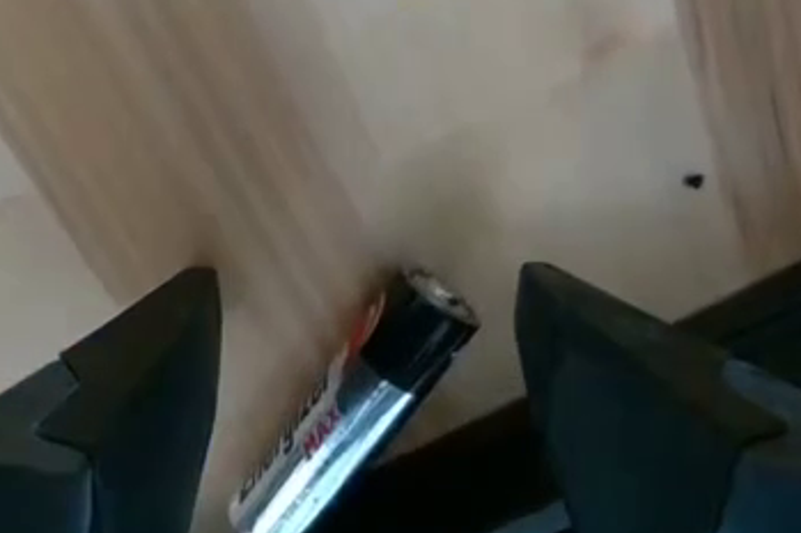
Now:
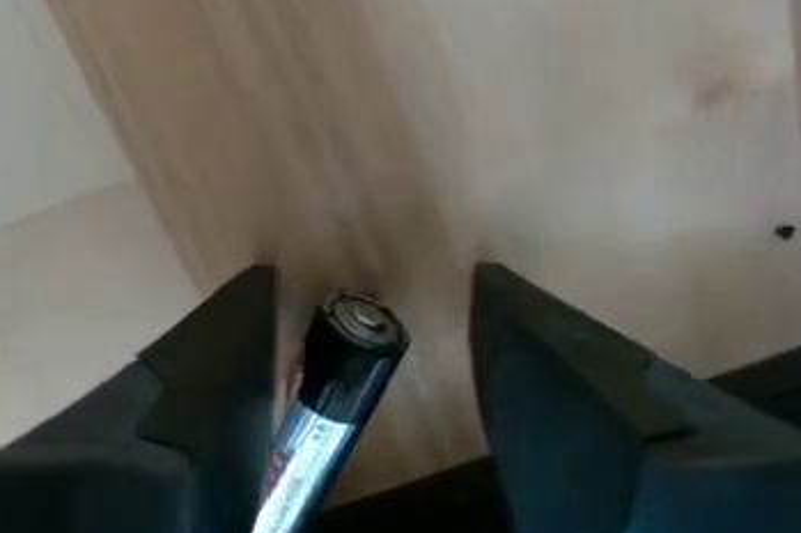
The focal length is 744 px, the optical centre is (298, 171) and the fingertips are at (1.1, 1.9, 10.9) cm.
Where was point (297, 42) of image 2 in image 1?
[184, 44]
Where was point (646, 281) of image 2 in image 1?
[568, 243]
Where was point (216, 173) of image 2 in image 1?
[113, 172]
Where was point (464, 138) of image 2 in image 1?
[360, 115]
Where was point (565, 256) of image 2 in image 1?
[485, 226]
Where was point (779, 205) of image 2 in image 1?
[682, 155]
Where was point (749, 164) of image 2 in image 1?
[646, 115]
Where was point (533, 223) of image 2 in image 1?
[445, 201]
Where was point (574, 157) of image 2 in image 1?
[473, 125]
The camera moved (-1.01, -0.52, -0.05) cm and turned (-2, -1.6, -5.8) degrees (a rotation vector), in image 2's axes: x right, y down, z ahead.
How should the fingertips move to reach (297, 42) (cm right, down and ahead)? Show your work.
In image 1: (184, 44)
Lens distortion: small
With the camera's turn undone = (184, 44) rotated by (2, 1.6, 5.8) degrees = (219, 8)
Parallax in x = 219 - 297 = -78 px
Pixels from centre = 219 - 298 = -79 px
Depth = (focal length * move right - pixels from centre * move ahead) / parallax = (744 * (-1.01) - (-79) * (-0.05)) / (-78) = (-751.44 - 3.95) / (-78) = -755.39 / (-78) = 9.7 cm
Right of the camera = (x - centre x) * depth / focal length = (297 - 298) * 9.7 / 744 = 0.0 cm
Down from the camera = (y - centre y) * depth / focal length = (42 - 171) * 9.7 / 744 = -1.7 cm
From the fingertips = (right, down, depth) - fingertips = (0.0, -1.7, 9.7) - (1.1, 1.9, 10.9) = (-1.1, -3.6, -1.2) cm
Would closing now pinch that exact spot? no
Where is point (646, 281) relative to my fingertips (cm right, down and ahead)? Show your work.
In image 1: (568, 243)
Lens distortion: small
With the camera's turn undone = (568, 243) rotated by (2, 1.6, 5.8) degrees = (583, 246)
Parallax in x = 583 - 646 = -63 px
Pixels from centre = 583 - 298 = 285 px
Depth = (focal length * move right - pixels from centre * move ahead) / parallax = (744 * (-1.01) - 285 * (-0.05)) / (-63) = (-751.44 - (-14.25)) / (-63) = -737.19 / (-63) = 11.7 cm
Right of the camera = (x - centre x) * depth / focal length = (646 - 298) * 11.7 / 744 = 5.5 cm
Down from the camera = (y - centre y) * depth / focal length = (281 - 171) * 11.7 / 744 = 1.7 cm
From the fingertips = (right, down, depth) - fingertips = (5.5, 1.7, 11.7) - (1.1, 1.9, 10.9) = (4.4, -0.2, 0.8) cm
Would closing now pinch that exact spot? maybe
